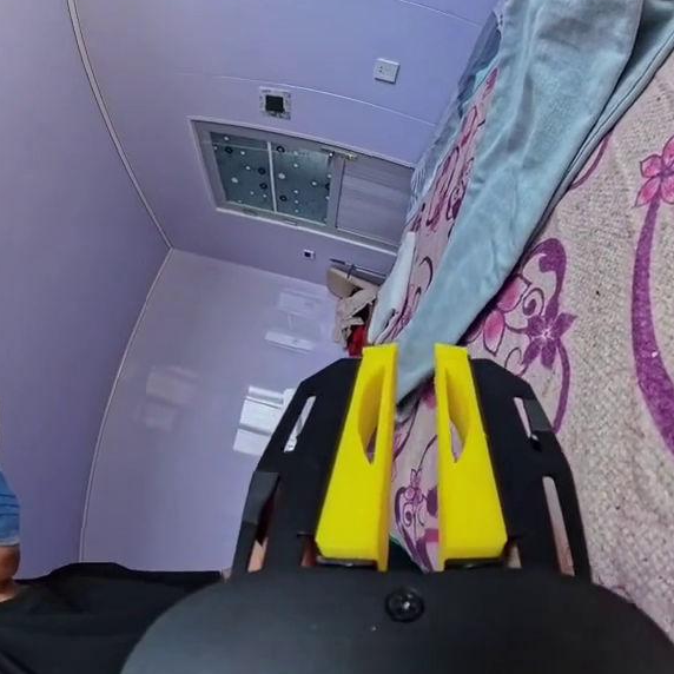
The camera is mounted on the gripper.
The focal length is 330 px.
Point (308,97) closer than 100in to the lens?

Yep

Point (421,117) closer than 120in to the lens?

Yep

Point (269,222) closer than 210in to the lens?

Yep

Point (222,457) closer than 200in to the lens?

Yep

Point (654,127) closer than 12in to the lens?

Yep

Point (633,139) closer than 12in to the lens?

Yep

